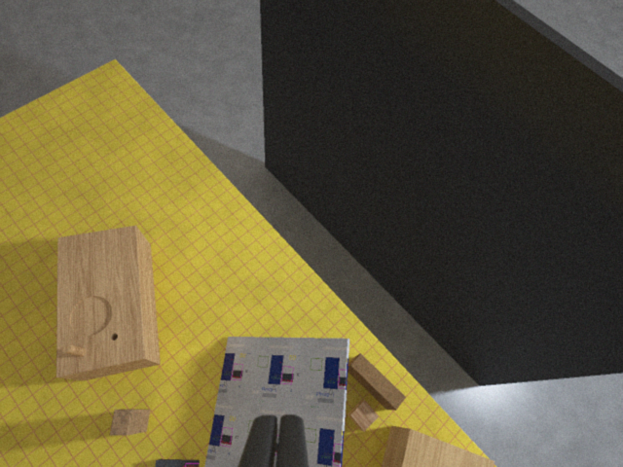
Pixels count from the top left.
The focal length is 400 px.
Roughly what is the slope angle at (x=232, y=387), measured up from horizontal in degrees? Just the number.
32
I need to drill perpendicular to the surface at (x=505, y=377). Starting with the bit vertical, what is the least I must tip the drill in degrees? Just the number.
90
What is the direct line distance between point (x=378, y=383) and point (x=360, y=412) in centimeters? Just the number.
4.3
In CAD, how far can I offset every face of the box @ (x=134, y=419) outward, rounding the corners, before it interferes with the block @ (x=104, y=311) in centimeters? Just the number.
4.7
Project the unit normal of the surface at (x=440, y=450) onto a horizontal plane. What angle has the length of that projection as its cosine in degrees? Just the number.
90
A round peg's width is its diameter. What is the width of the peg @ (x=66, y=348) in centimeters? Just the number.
0.9
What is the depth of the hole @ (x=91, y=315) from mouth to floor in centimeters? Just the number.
0.3
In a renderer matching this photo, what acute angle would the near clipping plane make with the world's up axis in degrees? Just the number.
66
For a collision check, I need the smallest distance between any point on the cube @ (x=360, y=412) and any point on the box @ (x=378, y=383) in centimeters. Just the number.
1.5
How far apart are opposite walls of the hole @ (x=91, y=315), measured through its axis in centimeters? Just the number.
4.7
